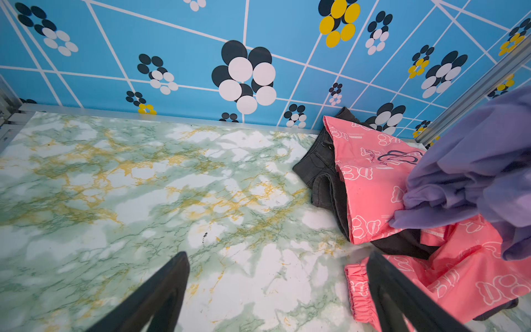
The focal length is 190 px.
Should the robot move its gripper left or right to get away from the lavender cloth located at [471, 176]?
left
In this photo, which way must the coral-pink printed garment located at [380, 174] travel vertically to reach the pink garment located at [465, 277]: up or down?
down
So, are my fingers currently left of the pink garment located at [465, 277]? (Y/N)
Y
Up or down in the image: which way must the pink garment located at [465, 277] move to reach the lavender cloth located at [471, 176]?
up
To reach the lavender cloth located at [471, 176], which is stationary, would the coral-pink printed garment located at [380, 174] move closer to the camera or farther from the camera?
closer
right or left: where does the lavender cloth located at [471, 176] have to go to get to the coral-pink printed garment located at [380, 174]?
left
